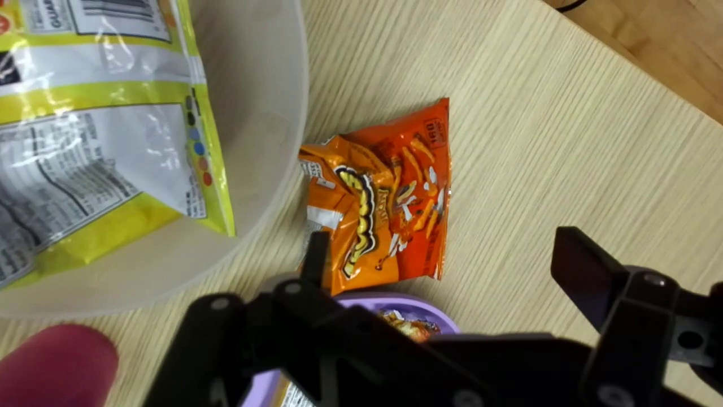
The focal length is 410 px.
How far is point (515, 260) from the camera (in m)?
0.303
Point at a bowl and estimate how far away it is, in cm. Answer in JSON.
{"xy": [232, 23], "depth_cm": 22.4}
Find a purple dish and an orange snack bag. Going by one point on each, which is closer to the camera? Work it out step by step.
Purple dish: pixel (377, 301), depth ≈ 25.8 cm
Orange snack bag: pixel (377, 170), depth ≈ 20.4 cm
Compare the depths: 20.4 < 25.8
Closer to the camera: orange snack bag
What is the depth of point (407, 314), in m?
0.274
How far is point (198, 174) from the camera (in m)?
0.174
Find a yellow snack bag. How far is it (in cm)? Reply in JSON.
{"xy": [111, 160], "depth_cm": 14.6}
